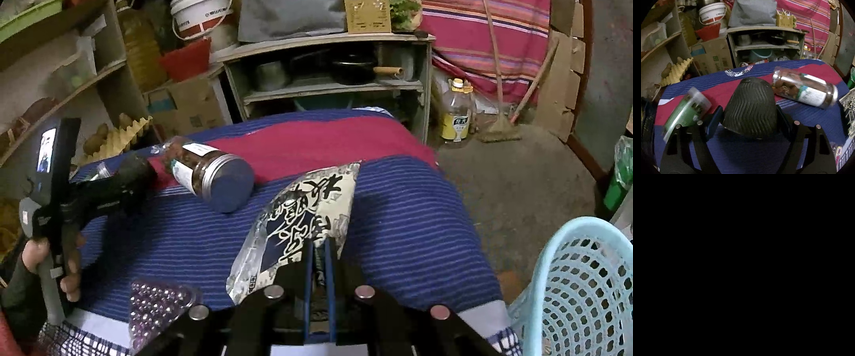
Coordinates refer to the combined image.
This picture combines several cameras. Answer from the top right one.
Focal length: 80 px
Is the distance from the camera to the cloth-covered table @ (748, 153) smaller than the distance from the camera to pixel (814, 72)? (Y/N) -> Y
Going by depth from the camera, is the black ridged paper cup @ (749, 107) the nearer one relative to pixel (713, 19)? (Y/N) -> Y
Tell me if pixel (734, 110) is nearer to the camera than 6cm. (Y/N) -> N
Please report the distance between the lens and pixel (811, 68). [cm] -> 19.9cm
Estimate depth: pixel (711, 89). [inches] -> 7.6in
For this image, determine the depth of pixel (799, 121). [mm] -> 123mm
